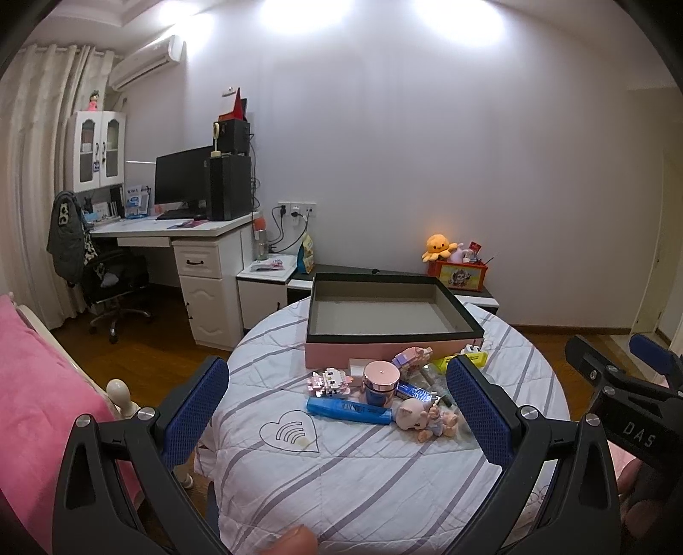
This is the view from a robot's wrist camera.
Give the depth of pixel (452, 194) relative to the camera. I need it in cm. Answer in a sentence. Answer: Along the camera's viewing axis, pixel (452, 194) is 141.1 centimetres out.
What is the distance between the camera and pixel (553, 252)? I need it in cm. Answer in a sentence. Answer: From where the picture was taken, pixel (553, 252) is about 139.8 centimetres away.
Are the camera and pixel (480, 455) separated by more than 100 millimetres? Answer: yes
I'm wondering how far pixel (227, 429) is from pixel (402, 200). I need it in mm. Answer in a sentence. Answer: In the real scene, pixel (402, 200) and pixel (227, 429) are separated by 1482 millimetres, point to point.
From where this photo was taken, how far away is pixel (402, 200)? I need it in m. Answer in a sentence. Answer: Pixel (402, 200) lies at roughly 1.477 metres from the camera.
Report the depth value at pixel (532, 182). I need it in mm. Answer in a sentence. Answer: The estimated depth of pixel (532, 182) from the camera is 1272 millimetres.
